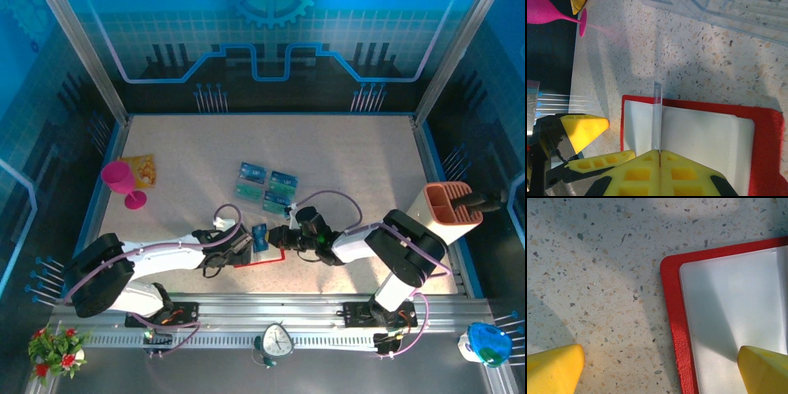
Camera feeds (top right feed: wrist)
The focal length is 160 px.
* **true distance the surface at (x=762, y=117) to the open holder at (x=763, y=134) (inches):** 0.3
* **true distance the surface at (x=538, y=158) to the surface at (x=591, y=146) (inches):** 6.3
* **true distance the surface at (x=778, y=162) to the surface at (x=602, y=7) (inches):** 13.8
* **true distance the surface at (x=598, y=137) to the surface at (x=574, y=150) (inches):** 2.5
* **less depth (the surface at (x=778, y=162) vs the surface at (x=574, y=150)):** surface at (x=778, y=162)
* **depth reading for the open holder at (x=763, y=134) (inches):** 3.0
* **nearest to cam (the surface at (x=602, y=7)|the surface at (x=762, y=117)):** surface at (x=762, y=117)
